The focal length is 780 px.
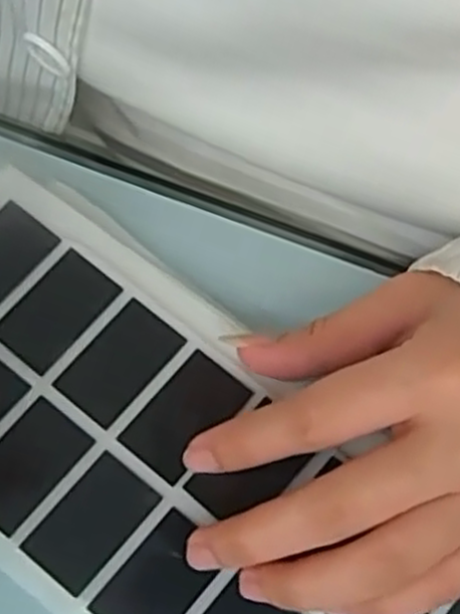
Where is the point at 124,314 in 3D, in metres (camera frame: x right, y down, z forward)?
(-0.036, 0.004, 0.269)

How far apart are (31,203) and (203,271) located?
0.06 metres

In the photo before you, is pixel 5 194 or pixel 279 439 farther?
pixel 5 194

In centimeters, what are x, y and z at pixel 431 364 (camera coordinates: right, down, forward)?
(5.3, 1.6, 20.3)

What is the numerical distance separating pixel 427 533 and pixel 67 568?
0.11 meters

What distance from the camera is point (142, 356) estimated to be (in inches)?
10.32

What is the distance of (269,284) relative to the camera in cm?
28.5

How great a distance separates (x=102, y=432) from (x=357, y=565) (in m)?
0.10

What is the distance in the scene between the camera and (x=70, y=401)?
0.26 m

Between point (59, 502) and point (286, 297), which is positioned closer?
point (59, 502)

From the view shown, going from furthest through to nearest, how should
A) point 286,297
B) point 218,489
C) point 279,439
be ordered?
point 286,297 > point 218,489 > point 279,439

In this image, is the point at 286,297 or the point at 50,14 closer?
the point at 50,14

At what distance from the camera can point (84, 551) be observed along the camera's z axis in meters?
0.24

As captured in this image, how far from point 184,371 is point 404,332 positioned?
7.4 cm

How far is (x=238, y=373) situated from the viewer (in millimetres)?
258

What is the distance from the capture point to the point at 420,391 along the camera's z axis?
0.20 metres

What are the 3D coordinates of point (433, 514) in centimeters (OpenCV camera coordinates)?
(5.4, 5.5, 19.8)

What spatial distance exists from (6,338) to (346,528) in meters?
0.13

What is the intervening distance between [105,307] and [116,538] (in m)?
0.08

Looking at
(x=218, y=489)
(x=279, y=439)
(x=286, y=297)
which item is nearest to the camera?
(x=279, y=439)

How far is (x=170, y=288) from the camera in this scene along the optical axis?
10.65 inches

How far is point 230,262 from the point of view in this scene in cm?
29.2

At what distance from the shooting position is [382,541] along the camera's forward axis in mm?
198
